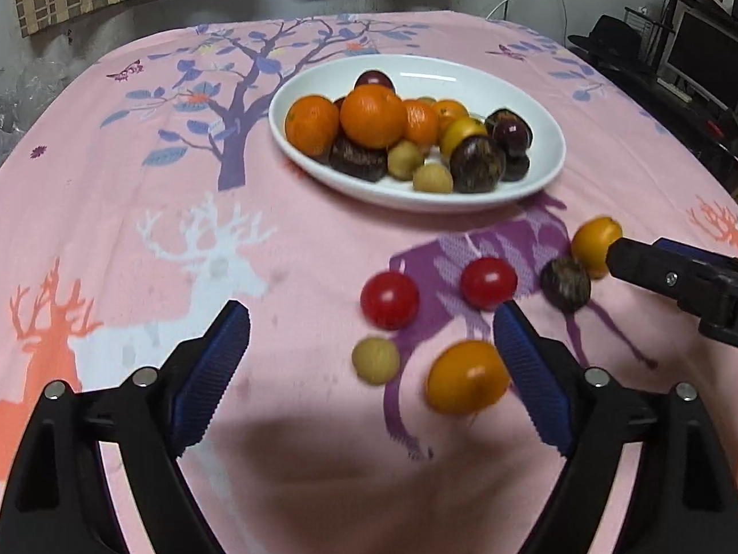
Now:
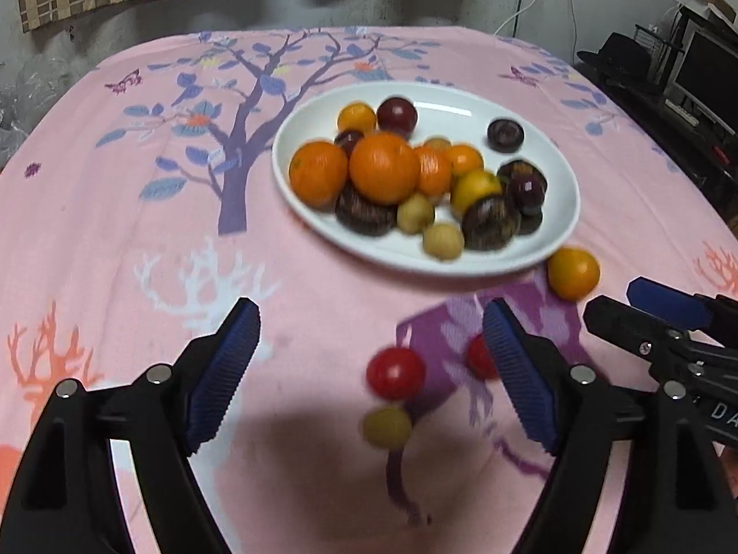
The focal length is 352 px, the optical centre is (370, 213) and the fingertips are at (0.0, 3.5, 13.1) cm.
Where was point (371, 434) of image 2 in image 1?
[366, 366]
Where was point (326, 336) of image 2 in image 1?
[321, 271]
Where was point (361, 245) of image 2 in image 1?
[354, 183]
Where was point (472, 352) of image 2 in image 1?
[466, 280]
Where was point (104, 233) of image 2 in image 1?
[108, 198]
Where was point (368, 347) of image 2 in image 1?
[363, 277]
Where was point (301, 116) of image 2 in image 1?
[295, 83]
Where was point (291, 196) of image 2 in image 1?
[287, 147]
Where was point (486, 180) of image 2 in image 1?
[471, 125]
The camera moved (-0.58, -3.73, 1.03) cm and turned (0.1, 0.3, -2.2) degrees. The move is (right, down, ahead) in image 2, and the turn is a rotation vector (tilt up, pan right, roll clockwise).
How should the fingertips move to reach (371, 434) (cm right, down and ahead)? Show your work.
Match in image 1: (366, 366)
Lens distortion: too large to triangulate
Depth ≈ 14.3 cm
Right of the camera ≈ 0.0 cm
Down from the camera ≈ 10.5 cm
Offset = (right, down, depth) − fingertips = (0.0, 10.5, 14.3) − (0.0, 3.5, 13.1) = (0.0, 7.0, 1.2) cm
Is that point where the fingertips would close? no
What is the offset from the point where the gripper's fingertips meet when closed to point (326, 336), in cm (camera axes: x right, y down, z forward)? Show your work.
Match in image 1: (321, 271)
Lens distortion: too large to triangulate
Depth ≈ 19.0 cm
Right of the camera ≈ -2.5 cm
Down from the camera ≈ 7.0 cm
Offset = (right, down, depth) − fingertips = (-2.5, 7.0, 19.0) − (0.0, 3.5, 13.1) = (-2.5, 3.5, 5.9) cm
Is that point where the fingertips would close? no
